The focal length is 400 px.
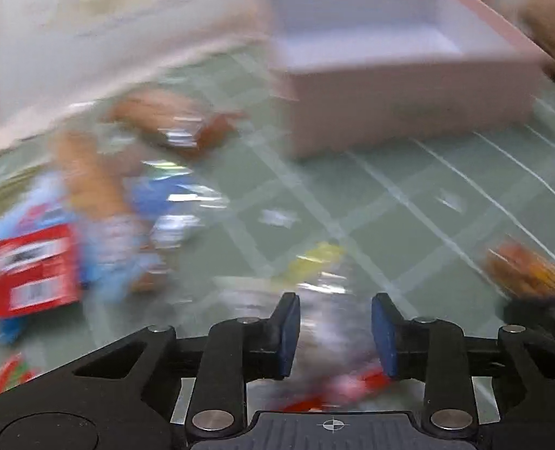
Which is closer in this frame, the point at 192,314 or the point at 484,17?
the point at 192,314

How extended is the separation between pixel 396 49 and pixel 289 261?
0.846 ft

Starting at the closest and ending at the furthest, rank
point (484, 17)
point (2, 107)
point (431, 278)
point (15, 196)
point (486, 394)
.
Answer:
point (486, 394) < point (431, 278) < point (15, 196) < point (484, 17) < point (2, 107)

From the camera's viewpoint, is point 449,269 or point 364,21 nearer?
point 449,269

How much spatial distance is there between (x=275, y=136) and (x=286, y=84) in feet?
0.220

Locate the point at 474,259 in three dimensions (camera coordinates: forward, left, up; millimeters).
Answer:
(213, -112, -21)

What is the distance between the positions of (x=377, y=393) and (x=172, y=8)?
15.33 inches

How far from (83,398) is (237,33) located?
1.312ft

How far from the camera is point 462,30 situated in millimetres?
336

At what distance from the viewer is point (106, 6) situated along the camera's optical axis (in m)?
0.344

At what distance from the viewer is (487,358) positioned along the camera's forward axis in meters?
0.084

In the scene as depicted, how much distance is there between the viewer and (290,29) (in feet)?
1.253

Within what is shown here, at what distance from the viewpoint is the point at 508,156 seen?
261 millimetres

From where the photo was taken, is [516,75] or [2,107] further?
[2,107]

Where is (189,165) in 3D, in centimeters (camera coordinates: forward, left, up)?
(28.2, 6.3, 4.1)

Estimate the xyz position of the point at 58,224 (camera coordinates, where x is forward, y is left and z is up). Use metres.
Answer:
(0.241, 0.146, -0.001)

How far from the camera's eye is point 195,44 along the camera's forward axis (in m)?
0.382

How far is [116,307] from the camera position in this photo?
21.9 cm

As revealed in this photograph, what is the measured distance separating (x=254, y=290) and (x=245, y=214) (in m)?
0.054

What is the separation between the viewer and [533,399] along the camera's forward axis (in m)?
0.058

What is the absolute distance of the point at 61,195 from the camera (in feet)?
0.857

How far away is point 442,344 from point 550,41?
1.167 ft

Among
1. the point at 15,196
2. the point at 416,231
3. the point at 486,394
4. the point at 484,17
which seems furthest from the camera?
the point at 484,17
